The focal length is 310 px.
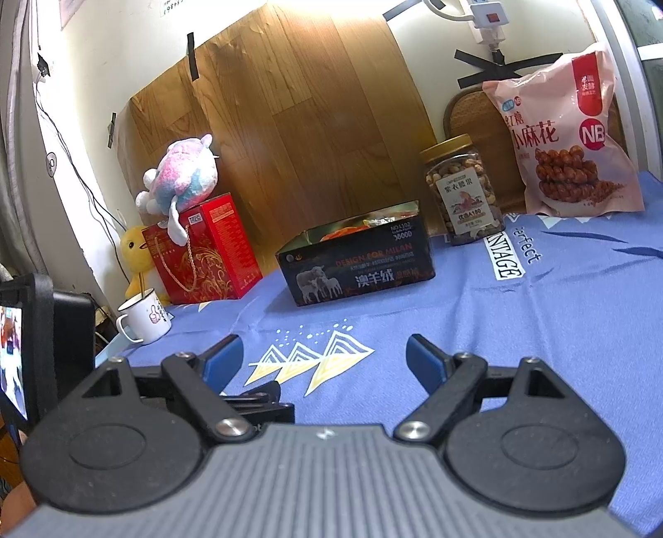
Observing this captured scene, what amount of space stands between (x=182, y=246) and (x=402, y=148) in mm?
459

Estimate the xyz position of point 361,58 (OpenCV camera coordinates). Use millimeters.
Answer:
(65, -352, 438)

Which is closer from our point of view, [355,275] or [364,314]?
[364,314]

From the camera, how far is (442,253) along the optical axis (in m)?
0.43

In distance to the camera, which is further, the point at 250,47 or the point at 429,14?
the point at 250,47

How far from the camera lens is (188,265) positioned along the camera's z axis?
591 millimetres

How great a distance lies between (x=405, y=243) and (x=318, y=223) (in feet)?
0.90

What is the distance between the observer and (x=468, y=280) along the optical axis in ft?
1.02

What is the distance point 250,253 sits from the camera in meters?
0.63

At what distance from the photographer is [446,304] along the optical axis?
0.30m

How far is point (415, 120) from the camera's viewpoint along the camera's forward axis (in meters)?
0.46

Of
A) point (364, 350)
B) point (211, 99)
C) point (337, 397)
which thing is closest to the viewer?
point (337, 397)

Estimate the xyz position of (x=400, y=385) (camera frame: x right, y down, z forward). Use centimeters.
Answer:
(6.2, 9.6, 22.7)

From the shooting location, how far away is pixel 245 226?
2.183ft

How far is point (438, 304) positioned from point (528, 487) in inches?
11.24

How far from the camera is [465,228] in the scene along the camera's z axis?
0.42 meters

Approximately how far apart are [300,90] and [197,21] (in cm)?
33.5

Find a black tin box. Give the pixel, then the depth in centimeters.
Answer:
[356, 265], 39.4 centimeters
